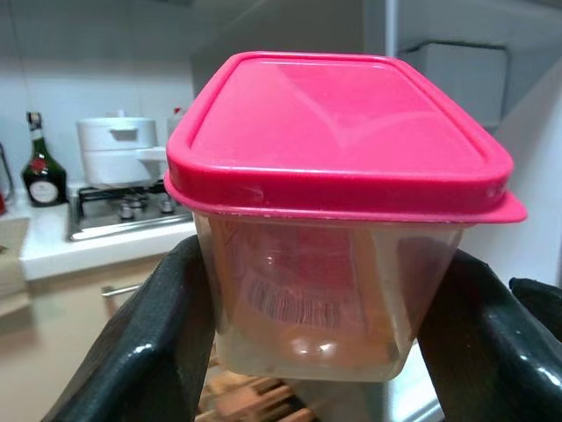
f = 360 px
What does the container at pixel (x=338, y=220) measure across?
About 66 mm.
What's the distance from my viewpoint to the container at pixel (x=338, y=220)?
About 58 mm.
